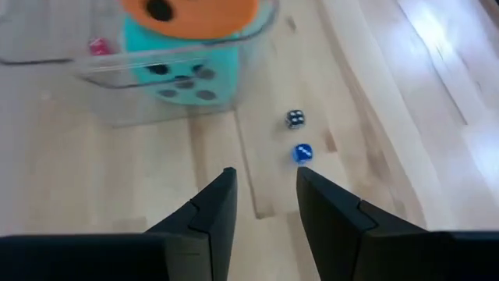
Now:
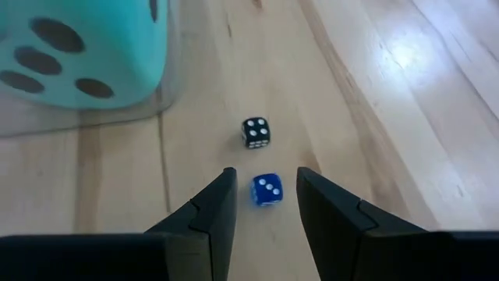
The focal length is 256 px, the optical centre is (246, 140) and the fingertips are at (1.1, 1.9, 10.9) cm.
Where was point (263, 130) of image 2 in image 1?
[300, 118]
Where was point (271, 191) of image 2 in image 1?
[306, 153]
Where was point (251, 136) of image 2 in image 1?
[293, 121]
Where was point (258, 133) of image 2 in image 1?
[297, 119]
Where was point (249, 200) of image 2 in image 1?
[292, 159]
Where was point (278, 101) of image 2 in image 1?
[308, 98]
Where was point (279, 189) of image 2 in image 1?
[310, 152]
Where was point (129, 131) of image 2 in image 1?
[218, 118]
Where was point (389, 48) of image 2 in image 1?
[386, 57]
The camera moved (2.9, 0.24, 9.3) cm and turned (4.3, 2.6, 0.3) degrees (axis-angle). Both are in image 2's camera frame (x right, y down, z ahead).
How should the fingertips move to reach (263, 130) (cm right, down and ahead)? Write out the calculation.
Same point in image 1: (300, 118)
Lens distortion: small
Without the rotation = (300, 118) rotated by (-4.3, -2.6, -0.3) degrees = (288, 137)
Disparity in x = 288 - 263 = 25 px
Pixels from centre = 288 - 246 = 42 px
Depth = (focal length * move right - pixels from centre * move ahead) / disparity = (256 * 2.9 - 42 * 9.3) / 25 = (742.4 - 390.6) / 25 = 351.8 / 25 = 14.1 cm
Right of the camera = (x - centre x) * depth / focal length = (263 - 246) * 14.1 / 256 = 0.9 cm
Down from the camera = (y - centre y) * depth / focal length = (130 - 140) * 14.1 / 256 = -0.6 cm
Offset = (right, down, depth) - fingertips = (0.9, -0.6, 14.1) - (1.1, 1.9, 10.9) = (-0.2, -2.5, 3.2) cm
Would closing now pinch that exact spot? no
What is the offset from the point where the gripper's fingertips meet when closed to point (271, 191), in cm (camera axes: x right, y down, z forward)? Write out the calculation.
Same point in image 1: (306, 153)
Lens distortion: small
Without the rotation = (306, 153) rotated by (-4.3, -2.6, -0.3) degrees = (294, 172)
Disparity in x = 294 - 271 = 23 px
Pixels from centre = 294 - 246 = 48 px
Depth = (focal length * move right - pixels from centre * move ahead) / disparity = (256 * 2.9 - 48 * 9.3) / 23 = (742.4 - 446.4) / 23 = 296 / 23 = 12.9 cm
Right of the camera = (x - centre x) * depth / focal length = (271 - 246) * 12.9 / 256 = 1.3 cm
Down from the camera = (y - centre y) * depth / focal length = (191 - 140) * 12.9 / 256 = 2.6 cm
Offset = (right, down, depth) - fingertips = (1.3, 2.6, 12.9) - (1.1, 1.9, 10.9) = (0.2, 0.7, 2.0) cm
Would closing now pinch that exact spot? no
